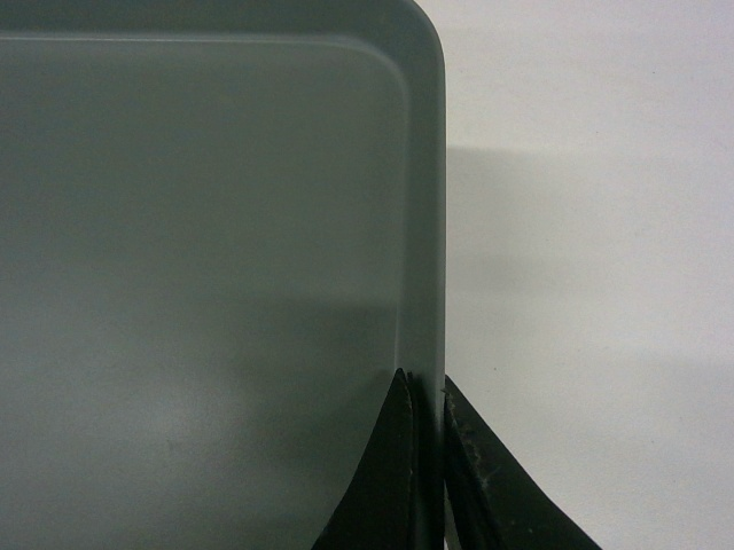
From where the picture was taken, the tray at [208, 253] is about 11.8 cm away.
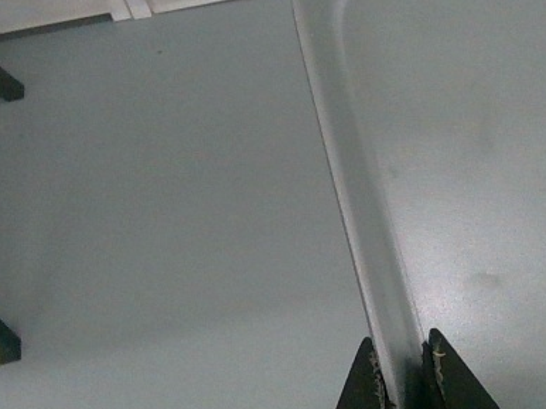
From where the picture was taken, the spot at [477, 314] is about 9.9 cm away.
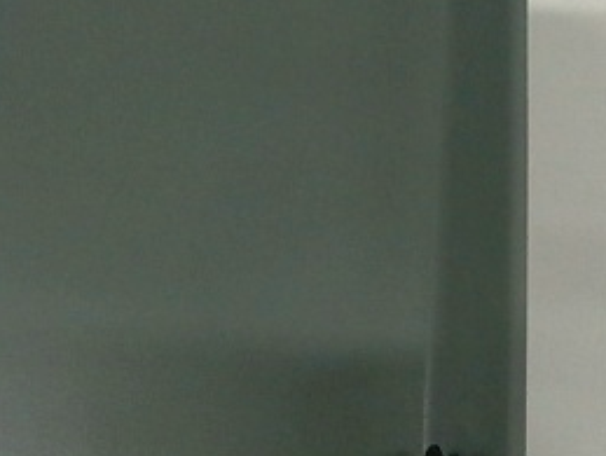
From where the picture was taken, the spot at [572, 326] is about 18.9 cm away.
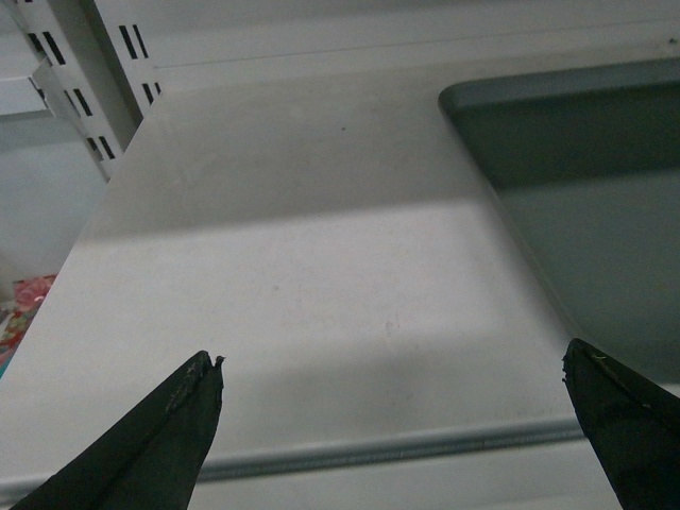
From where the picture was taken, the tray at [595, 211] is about 24.1 cm away.
